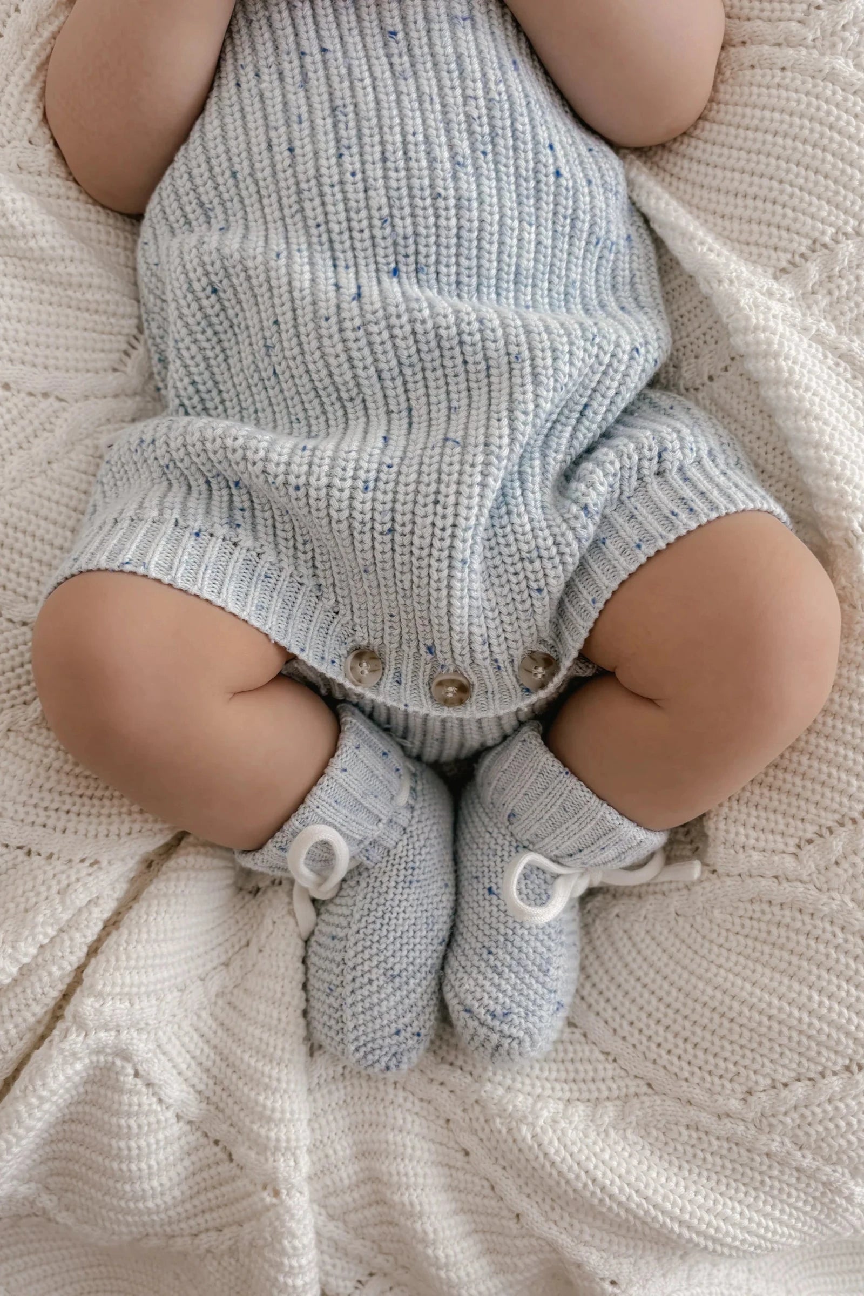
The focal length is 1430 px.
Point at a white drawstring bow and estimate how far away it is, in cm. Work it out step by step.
Location: (586, 880)
Endpoints: (505, 893), (700, 865)
Size in pixels = √((700 - 505)² + (893 - 865)²) = 197 px
Actual size ≈ 6.8 cm
Distance = focal length · actual size / size in pixels = 1430 · 6.8 / 197 = 49.4 cm
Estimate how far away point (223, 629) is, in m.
0.455
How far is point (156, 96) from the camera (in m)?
0.469
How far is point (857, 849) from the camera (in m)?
0.467
